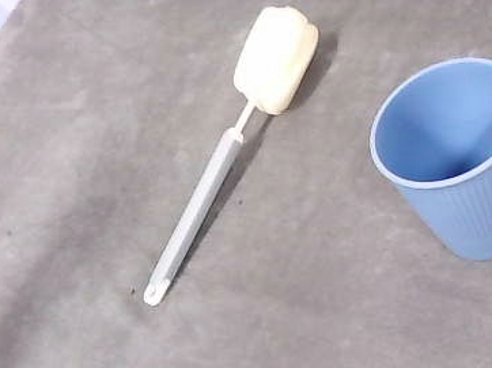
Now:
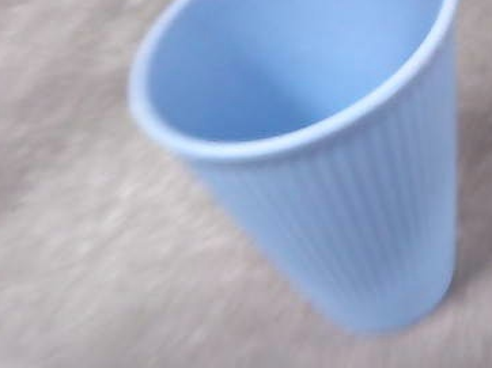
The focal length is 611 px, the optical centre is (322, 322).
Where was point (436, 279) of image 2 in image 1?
out of view
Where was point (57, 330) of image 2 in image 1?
[291, 275]
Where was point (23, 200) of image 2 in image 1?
[246, 197]
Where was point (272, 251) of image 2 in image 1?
[436, 221]
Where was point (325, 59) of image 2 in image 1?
[455, 117]
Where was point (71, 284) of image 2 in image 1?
[292, 247]
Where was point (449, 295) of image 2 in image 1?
out of view
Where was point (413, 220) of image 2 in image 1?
out of view
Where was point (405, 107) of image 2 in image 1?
out of view
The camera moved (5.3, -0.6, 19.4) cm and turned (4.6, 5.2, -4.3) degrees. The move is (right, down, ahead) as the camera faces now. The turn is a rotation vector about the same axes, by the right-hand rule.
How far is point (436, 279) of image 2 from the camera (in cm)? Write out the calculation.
Match in image 1: out of view, so can't triangulate
Depth by eye ≈ 20.6 cm
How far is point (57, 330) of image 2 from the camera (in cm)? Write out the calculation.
Match in image 1: (291, 275)
Lens distortion: small
With the camera's turn undone = (291, 275) rotated by (-4.6, -5.2, 4.3) degrees = (237, 320)
Shift in x = 237 - 57 = 180 px
Pixels from centre = 237 - 322 = -85 px
Depth = (focal length · move right - pixels from centre · move ahead) / shift = (611 · 5.3 - (-85) · 19.4) / 180 = (3238.3 - (-1649)) / 180 = 4887.3 / 180 = 27.2 cm
